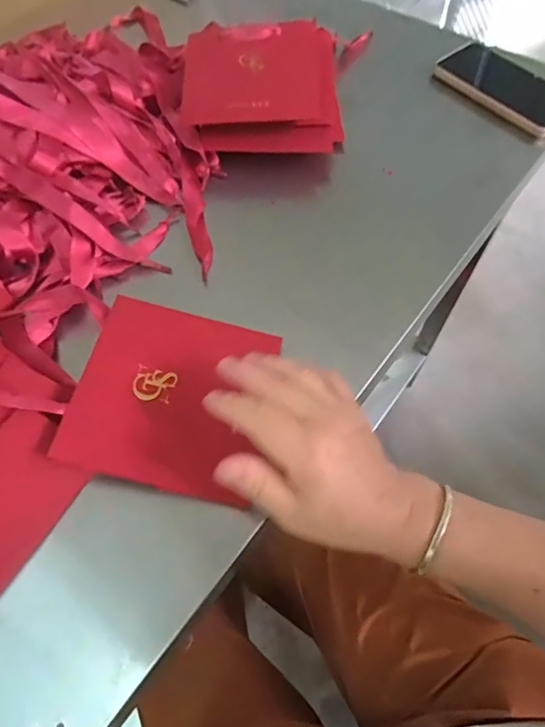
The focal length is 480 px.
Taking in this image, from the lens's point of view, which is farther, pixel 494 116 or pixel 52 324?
pixel 494 116

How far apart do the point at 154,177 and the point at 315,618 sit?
0.488 meters

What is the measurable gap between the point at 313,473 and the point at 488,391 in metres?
1.129

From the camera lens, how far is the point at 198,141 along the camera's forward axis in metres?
0.496

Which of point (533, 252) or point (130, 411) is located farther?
point (533, 252)

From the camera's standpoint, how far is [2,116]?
0.438 meters

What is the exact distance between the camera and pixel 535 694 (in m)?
0.396

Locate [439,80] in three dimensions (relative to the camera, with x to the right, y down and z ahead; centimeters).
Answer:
(20.0, -33.7, 57.0)

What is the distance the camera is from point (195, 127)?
0.493 m

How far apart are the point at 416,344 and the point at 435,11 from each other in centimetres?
120.9

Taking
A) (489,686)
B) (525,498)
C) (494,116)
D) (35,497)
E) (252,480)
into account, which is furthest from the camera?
(525,498)

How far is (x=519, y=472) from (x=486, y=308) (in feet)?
1.432

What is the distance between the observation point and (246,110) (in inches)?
18.99

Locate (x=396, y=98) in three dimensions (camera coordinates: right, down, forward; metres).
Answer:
(0.156, -0.333, 0.599)

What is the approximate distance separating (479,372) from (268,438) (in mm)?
1134

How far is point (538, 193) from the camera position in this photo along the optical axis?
4.741ft

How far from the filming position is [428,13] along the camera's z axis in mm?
1551

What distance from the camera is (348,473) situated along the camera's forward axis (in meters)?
0.273

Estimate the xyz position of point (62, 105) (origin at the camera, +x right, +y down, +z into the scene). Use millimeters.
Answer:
(-202, -248, 460)

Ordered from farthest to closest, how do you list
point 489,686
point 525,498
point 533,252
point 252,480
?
1. point 533,252
2. point 525,498
3. point 489,686
4. point 252,480

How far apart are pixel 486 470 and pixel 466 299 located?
17.69 inches

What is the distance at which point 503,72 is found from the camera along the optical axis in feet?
1.887

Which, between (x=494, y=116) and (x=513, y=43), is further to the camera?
(x=513, y=43)
